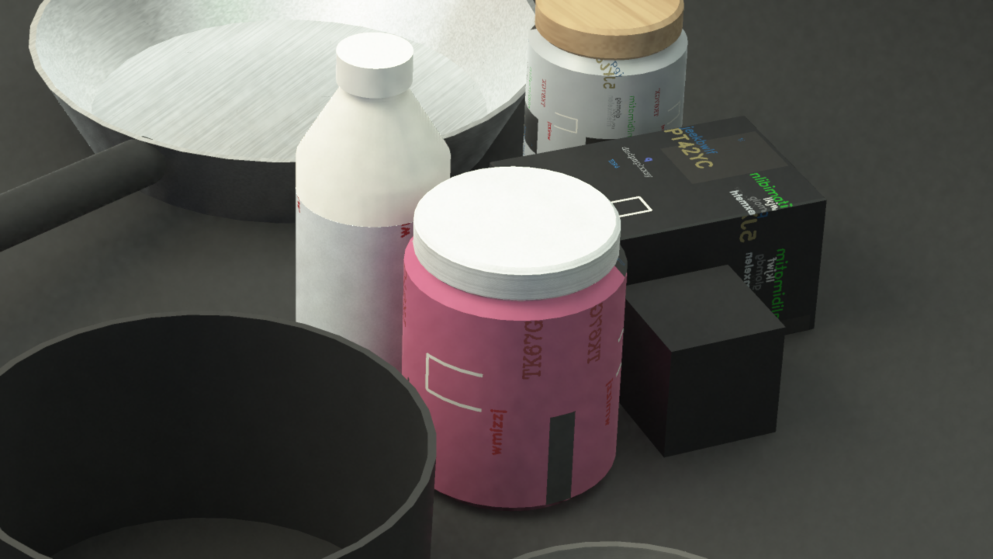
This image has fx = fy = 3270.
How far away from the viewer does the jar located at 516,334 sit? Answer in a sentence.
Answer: It's 1.23 meters away.
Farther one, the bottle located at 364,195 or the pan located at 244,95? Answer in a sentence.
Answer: I'd go with the pan.
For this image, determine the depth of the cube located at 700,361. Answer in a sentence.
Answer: I'd estimate 1.29 meters.
